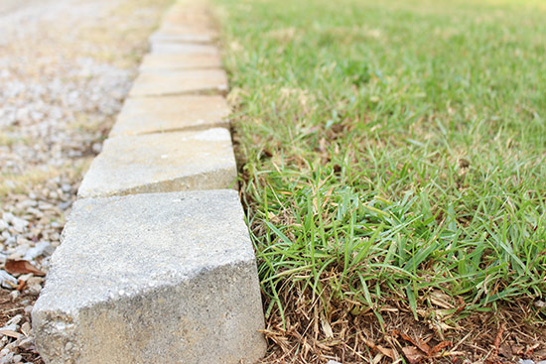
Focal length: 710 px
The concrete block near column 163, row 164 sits eighty-seven centimetres from the camera.
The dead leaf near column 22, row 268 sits eighty centimetres from the camera.
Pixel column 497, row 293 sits seventy centimetres from the camera.
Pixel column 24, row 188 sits ninety-seven centimetres from the camera.
